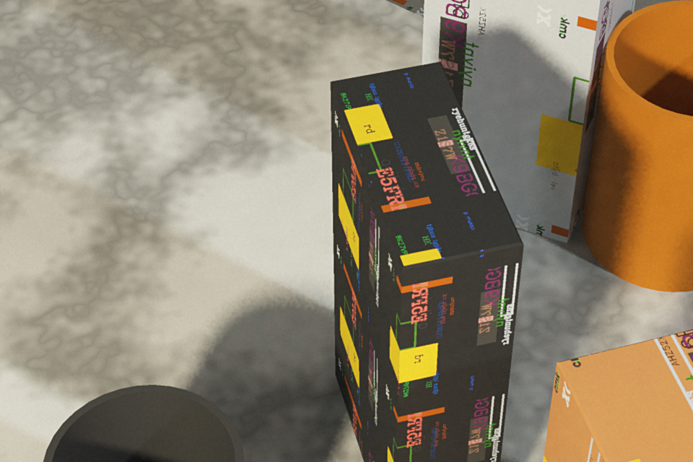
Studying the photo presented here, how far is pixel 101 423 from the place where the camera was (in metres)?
0.589

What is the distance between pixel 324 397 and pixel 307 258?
78mm

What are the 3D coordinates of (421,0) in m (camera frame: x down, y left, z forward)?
(-0.273, -0.089, 1.966)

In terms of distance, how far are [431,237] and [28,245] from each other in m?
0.280

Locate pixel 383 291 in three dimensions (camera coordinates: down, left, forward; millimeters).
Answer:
(20, -12, 551)

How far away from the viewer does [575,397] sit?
0.506 metres

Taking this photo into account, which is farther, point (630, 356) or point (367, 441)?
point (367, 441)

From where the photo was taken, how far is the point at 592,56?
0.662m

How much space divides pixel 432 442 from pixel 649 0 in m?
1.457

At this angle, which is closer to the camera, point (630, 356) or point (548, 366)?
point (630, 356)

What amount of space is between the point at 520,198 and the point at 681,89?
0.086m

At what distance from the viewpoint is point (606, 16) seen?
0.664 metres

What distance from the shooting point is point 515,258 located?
1.719 feet

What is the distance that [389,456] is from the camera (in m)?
0.602

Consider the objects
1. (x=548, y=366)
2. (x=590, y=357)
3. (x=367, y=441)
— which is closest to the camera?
(x=590, y=357)

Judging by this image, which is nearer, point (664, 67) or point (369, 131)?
point (369, 131)

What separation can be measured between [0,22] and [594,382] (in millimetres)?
451

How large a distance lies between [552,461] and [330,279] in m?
0.208

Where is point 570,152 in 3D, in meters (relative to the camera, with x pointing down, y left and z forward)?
(-0.033, -0.095, 0.703)

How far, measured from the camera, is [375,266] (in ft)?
1.828

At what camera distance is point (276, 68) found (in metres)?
0.824

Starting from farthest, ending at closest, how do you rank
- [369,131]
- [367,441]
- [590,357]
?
[367,441] > [369,131] > [590,357]

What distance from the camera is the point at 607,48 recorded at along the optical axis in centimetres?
67.9
